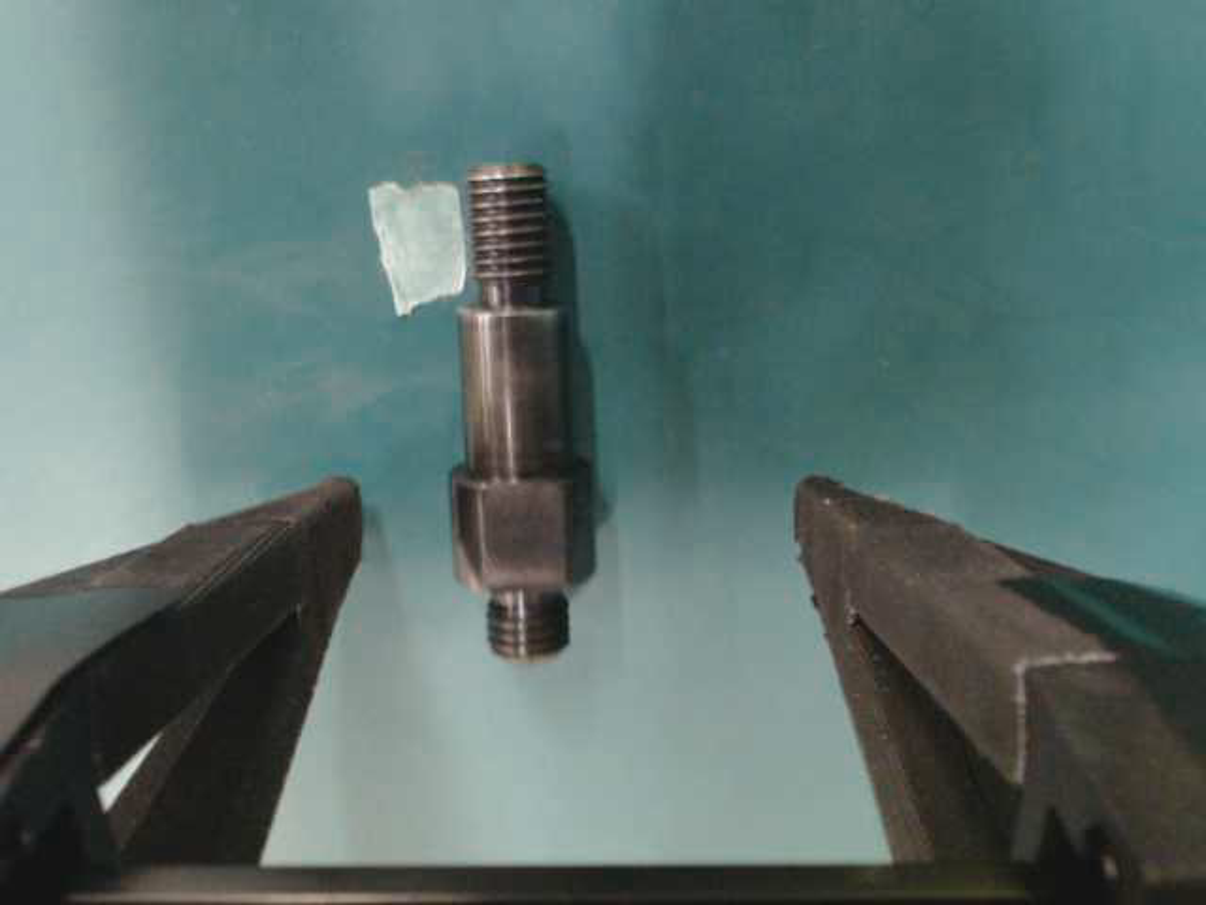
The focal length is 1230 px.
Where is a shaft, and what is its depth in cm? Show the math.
Position in the image: (513, 404)
Edge pixels: (522, 164), (522, 660)
Apparent span = 660 - 164 = 496 px
Real span ≈ 6.2 cm
Depth = focal length * real span / apparent span = 1230 * 6.2 / 496 = 15.4 cm
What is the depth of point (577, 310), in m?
0.157
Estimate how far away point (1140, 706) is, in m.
0.079
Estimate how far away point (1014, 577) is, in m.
0.107
